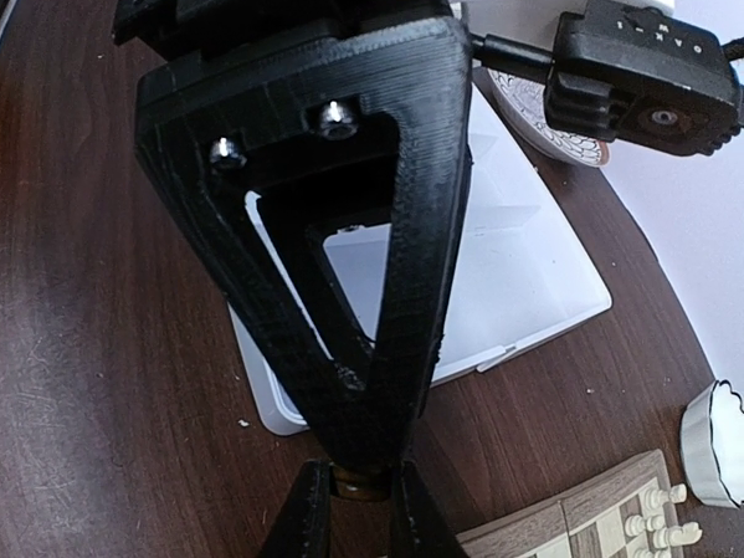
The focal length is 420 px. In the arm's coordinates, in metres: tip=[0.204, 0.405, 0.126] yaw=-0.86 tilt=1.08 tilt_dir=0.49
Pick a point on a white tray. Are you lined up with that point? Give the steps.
White tray: at (527, 281)
Where the gripper would land if it went straight down: (359, 482)
Error right in the image: about 0.194 m
Error up in the image: about 0.161 m
Image right, in the arm's axes = (cos(yaw), sin(yaw)) = (cos(-0.86), sin(-0.86)) = (0.652, -0.758)
Image up, in the arm's axes = (-sin(yaw), cos(yaw)) = (0.758, 0.652)
Move = error right * image right + error up * image up = 0.194 * (0.652, -0.758) + 0.161 * (0.758, 0.652) = (0.249, -0.042) m
New position = tip + move = (0.204, 0.405) + (0.249, -0.042) = (0.453, 0.363) m
Distance to move = sqrt(0.249^2 + (-0.042)^2) = 0.253 m
Lined up (within 0.02 m)? 0.253 >= 0.02, so no
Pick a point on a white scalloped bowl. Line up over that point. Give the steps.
White scalloped bowl: at (516, 111)
Where the gripper would land if it went straight down: (359, 482)
Error right in the image: about 0.223 m
Error up in the image: about 0.365 m
Image right, in the arm's axes = (cos(yaw), sin(yaw)) = (cos(-0.86), sin(-0.86)) = (0.652, -0.758)
Image up, in the arm's axes = (-sin(yaw), cos(yaw)) = (0.758, 0.652)
Move = error right * image right + error up * image up = 0.223 * (0.652, -0.758) + 0.365 * (0.758, 0.652) = (0.422, 0.069) m
New position = tip + move = (0.204, 0.405) + (0.422, 0.069) = (0.626, 0.474) m
Distance to move = sqrt(0.422^2 + 0.069^2) = 0.428 m
Lined up already (within 0.02 m)? 0.428 >= 0.02, so no
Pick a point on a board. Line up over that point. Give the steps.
Board: at (579, 523)
Where the gripper would land if it went straight down: (359, 482)
Error right in the image: about 0.184 m
Error up in the image: about -0.029 m
Image right, in the arm's axes = (cos(yaw), sin(yaw)) = (cos(-0.86), sin(-0.86)) = (0.652, -0.758)
Image up, in the arm's axes = (-sin(yaw), cos(yaw)) = (0.758, 0.652)
Move = error right * image right + error up * image up = 0.184 * (0.652, -0.758) + (-0.029) * (0.758, 0.652) = (0.098, -0.158) m
New position = tip + move = (0.204, 0.405) + (0.098, -0.158) = (0.302, 0.247) m
Distance to move = sqrt(0.098^2 + (-0.158)^2) = 0.186 m
Lined up already (within 0.02 m)? 0.186 >= 0.02, so no
